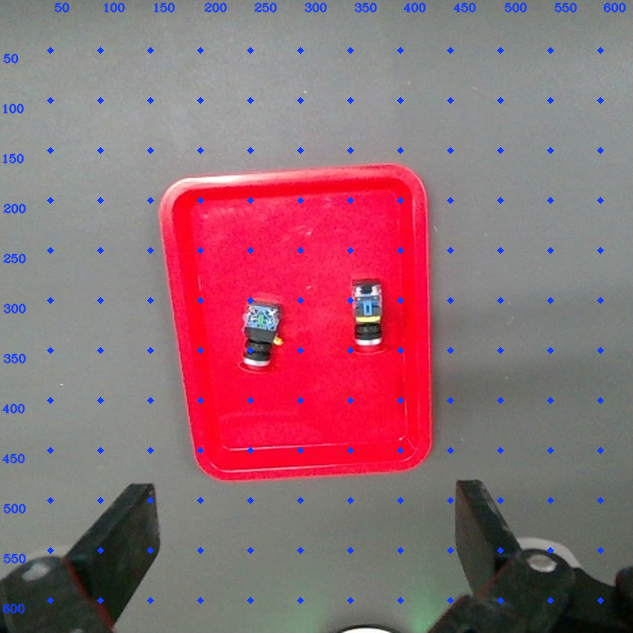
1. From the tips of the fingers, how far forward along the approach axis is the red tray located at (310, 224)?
0.383 m
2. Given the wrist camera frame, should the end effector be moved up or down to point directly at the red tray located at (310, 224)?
up
